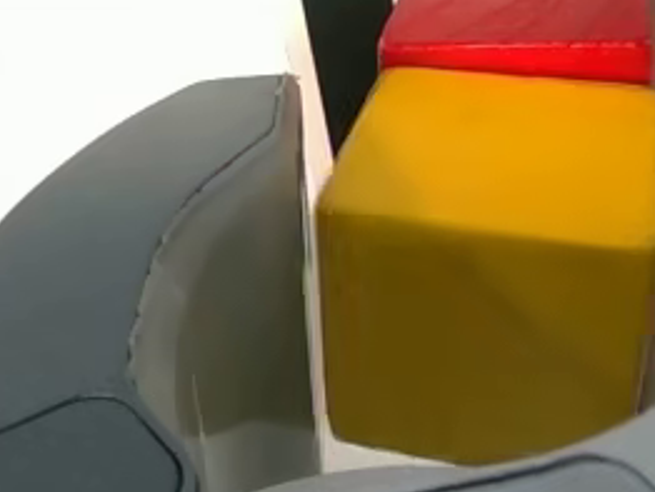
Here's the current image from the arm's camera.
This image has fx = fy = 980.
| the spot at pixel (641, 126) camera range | 131 millimeters |
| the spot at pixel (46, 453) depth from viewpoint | 74 millimeters |
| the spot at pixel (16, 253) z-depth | 93 millimeters |
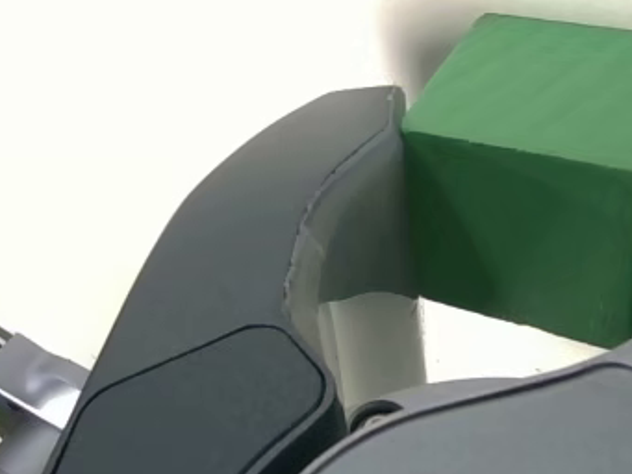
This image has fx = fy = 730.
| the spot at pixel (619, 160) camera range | 94 millimeters |
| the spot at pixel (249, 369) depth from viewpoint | 76 millimeters |
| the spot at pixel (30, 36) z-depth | 222 millimeters |
